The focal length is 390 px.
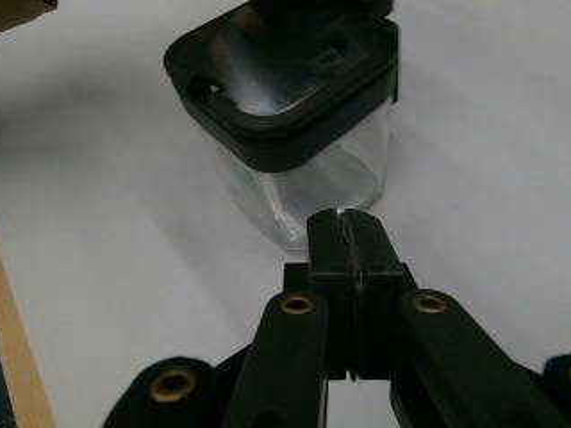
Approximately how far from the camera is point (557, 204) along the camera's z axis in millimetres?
182

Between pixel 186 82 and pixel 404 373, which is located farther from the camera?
pixel 186 82

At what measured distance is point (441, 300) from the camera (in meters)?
0.070

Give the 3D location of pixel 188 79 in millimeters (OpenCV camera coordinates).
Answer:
(-35, -49, 142)

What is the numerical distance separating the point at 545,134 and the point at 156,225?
224 millimetres

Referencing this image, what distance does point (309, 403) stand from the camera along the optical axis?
0.050 m

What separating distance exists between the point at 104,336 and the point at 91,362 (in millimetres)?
13

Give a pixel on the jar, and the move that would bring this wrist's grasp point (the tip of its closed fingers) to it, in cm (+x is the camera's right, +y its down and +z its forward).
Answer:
(314, 182), offset (-0.3, -1.9, 5.0)

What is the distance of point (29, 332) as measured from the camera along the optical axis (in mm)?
204

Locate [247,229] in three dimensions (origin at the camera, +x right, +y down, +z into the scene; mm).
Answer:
(-20, 8, 213)

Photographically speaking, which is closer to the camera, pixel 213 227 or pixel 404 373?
pixel 404 373

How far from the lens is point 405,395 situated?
68 millimetres

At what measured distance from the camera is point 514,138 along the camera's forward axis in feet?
0.681

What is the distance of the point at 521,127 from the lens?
0.690 feet

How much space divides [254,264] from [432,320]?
0.141m

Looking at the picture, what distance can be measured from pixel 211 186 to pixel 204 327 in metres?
0.085

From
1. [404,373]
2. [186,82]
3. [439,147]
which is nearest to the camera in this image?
[404,373]

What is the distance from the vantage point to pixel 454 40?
0.851ft

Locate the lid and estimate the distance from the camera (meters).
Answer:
[288,84], 0.133 meters
